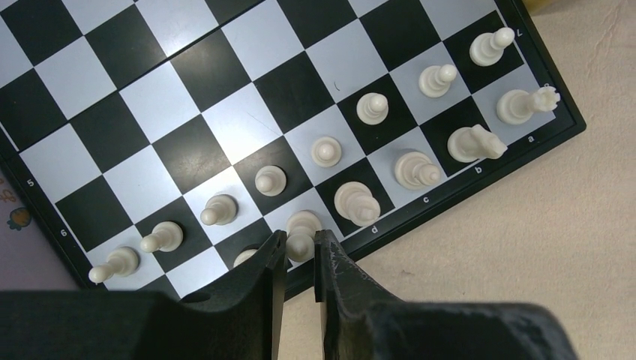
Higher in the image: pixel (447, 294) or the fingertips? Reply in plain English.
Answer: The fingertips are higher in the image.
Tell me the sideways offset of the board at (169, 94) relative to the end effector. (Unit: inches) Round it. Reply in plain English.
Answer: Roughly 3 inches to the left for the board.
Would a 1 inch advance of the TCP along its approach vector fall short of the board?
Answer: yes
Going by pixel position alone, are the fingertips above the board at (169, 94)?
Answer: No.
